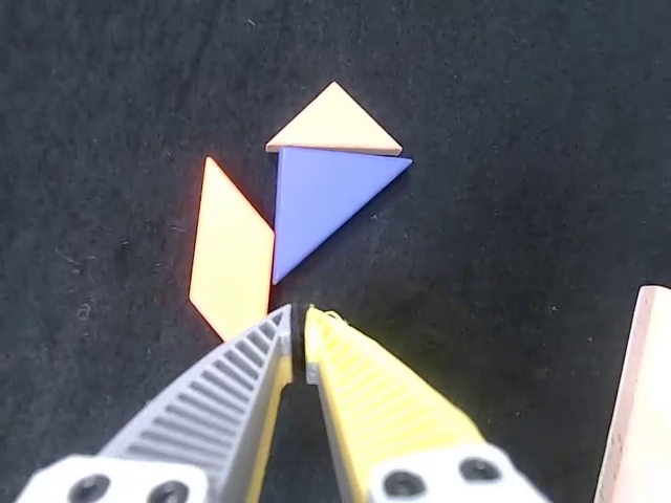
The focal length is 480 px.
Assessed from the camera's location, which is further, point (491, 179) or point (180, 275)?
point (491, 179)

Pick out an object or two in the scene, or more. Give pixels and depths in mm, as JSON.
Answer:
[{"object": "pale orange triangle", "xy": [336, 125], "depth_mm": 169}, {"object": "orange parallelogram", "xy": [229, 253], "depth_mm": 159}]

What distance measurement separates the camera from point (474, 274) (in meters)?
0.176

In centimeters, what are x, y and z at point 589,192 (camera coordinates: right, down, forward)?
(10.4, -2.1, 18.7)

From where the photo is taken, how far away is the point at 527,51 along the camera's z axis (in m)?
0.192

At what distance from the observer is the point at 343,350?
0.380 ft

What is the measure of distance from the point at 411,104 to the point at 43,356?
0.154 meters

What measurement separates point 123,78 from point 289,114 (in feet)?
0.194

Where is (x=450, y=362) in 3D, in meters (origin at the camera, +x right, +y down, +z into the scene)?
(0.045, 0.041, 0.170)

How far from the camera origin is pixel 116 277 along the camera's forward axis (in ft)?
0.516

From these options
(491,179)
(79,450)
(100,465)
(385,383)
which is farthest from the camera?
(491,179)

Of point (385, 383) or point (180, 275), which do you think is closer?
point (385, 383)

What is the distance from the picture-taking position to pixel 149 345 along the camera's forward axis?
15.6 centimetres

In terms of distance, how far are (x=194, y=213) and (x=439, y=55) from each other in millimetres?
112

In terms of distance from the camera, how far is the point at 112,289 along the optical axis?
0.156m

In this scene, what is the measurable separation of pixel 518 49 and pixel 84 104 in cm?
16.5

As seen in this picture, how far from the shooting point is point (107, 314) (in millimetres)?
155

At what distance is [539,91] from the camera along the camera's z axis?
190mm
